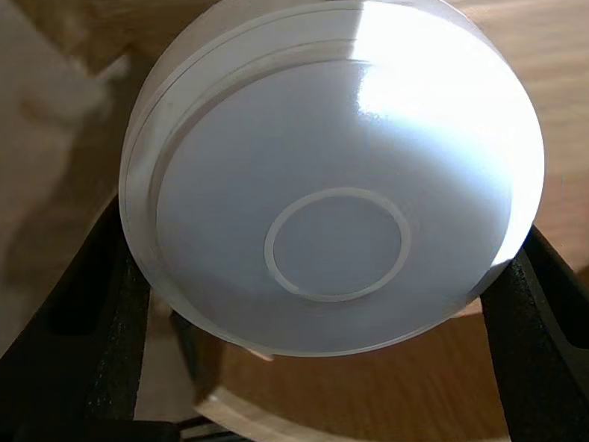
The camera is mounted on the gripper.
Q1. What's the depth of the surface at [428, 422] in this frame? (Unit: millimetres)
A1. Estimated at 294 mm.

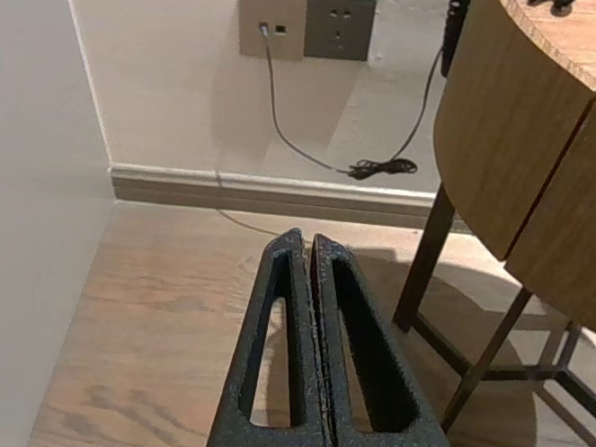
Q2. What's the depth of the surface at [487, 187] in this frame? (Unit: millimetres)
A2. Estimated at 455 mm.

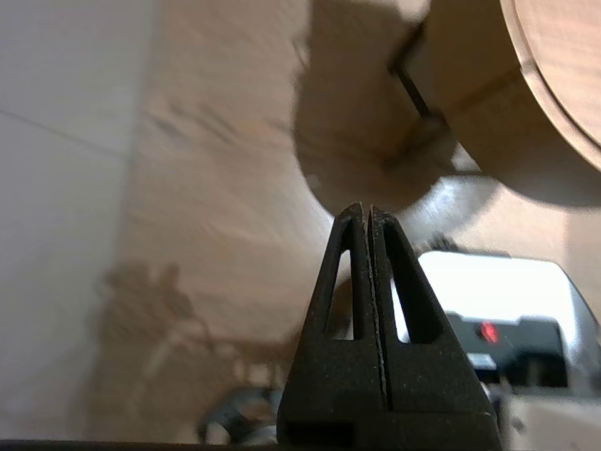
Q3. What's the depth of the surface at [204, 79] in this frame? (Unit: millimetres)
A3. Estimated at 915 mm.

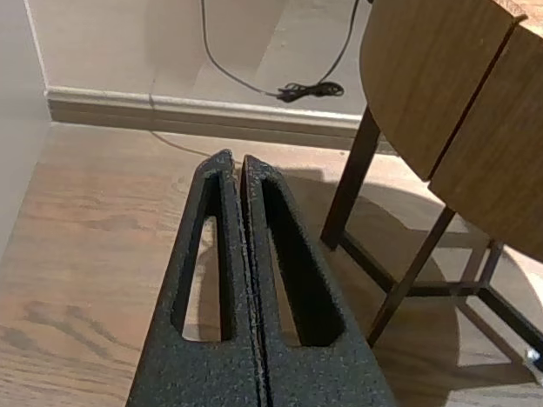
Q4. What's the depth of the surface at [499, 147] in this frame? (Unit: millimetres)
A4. Estimated at 404 mm.

